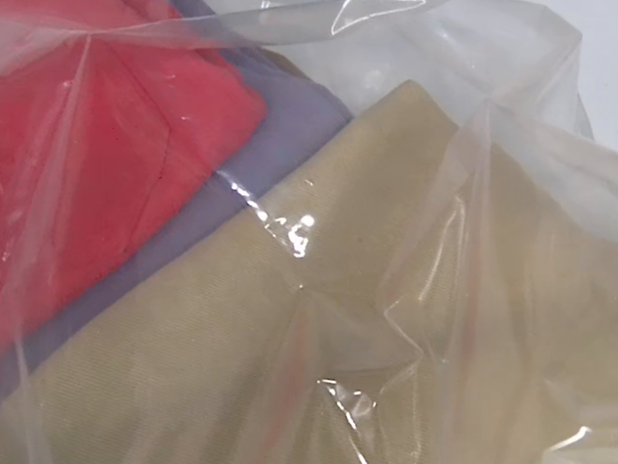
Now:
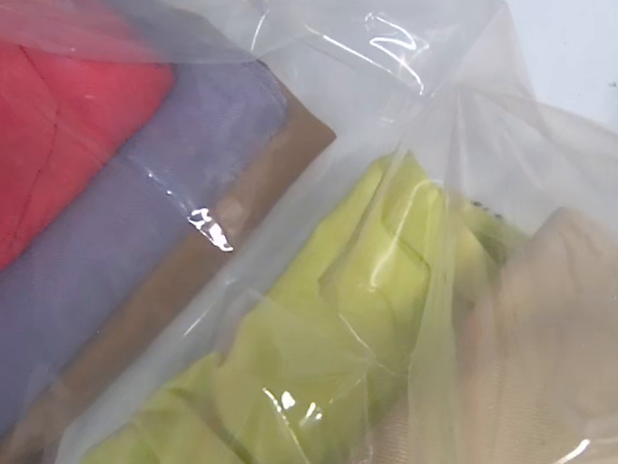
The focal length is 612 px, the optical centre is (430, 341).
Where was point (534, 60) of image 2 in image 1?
[578, 98]
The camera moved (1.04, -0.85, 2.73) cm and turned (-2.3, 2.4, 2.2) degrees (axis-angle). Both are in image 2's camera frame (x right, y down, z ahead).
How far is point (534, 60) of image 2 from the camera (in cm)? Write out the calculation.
Same point in image 1: (578, 98)
Lens distortion: small, but non-square pixels can throw off triangulation
Depth by eye: about 36.1 cm
